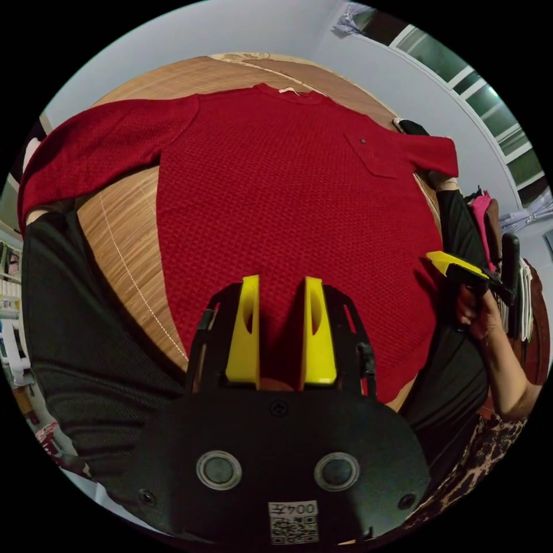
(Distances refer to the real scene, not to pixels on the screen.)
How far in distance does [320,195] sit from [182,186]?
200mm

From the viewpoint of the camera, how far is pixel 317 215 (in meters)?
0.215

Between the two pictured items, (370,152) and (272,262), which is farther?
(370,152)

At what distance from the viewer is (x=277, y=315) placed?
18.5cm

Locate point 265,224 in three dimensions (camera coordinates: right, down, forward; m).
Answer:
(-0.017, -0.073, 0.195)

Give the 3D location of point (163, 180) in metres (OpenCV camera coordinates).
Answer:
(-0.160, -0.141, 0.163)

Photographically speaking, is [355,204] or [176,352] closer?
[176,352]

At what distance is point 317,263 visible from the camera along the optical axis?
0.204 meters

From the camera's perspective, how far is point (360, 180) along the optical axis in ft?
0.821

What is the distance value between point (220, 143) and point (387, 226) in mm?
325

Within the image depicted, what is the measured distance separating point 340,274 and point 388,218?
0.176 meters

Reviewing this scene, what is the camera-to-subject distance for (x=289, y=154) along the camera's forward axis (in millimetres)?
219

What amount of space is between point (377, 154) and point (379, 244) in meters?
0.277

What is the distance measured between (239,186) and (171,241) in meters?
0.114

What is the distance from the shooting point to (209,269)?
0.567 feet

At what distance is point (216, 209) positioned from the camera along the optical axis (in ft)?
0.602

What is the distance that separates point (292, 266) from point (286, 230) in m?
0.049

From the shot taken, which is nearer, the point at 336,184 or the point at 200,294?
the point at 200,294

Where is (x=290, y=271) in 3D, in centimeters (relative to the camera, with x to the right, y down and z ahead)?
(1.3, -1.4, 19.5)

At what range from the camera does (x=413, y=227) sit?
0.273 m

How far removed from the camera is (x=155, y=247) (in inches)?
6.56
